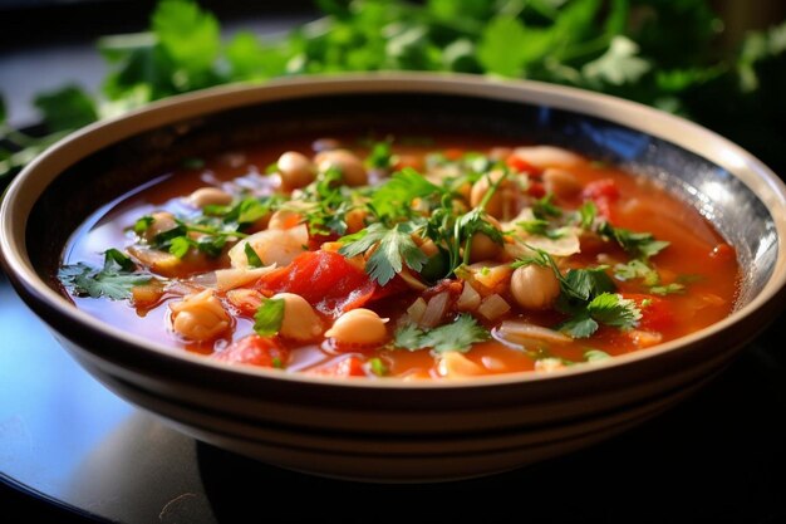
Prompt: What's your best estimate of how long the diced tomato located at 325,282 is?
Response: 0.027 m

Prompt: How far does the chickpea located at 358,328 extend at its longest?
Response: 0.011 m

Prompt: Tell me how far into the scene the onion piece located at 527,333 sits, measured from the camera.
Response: 0.255 m

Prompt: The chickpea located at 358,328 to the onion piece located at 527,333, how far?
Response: 0.032 m

